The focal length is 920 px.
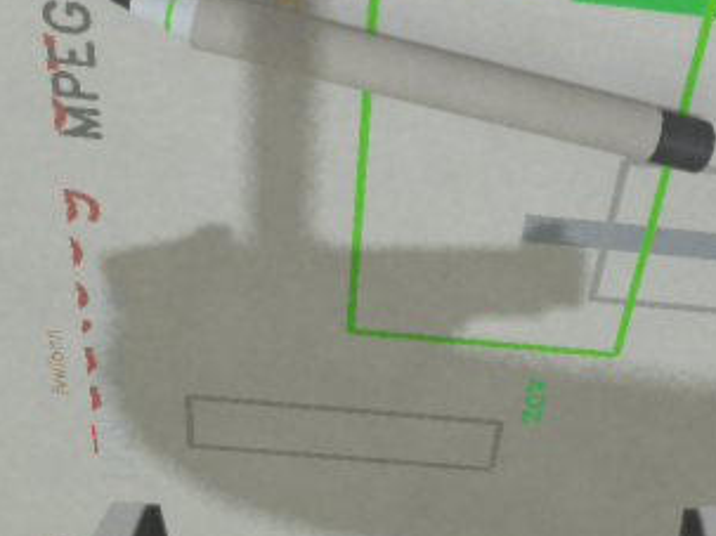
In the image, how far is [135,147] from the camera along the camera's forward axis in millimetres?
223

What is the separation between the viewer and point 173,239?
0.783 feet

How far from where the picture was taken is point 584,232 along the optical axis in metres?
0.23

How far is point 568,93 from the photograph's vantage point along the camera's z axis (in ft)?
0.63

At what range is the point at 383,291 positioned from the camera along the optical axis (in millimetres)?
243

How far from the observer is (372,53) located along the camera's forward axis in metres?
0.19

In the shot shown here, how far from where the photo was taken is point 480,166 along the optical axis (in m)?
0.22

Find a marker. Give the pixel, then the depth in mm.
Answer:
(426,76), 190 mm
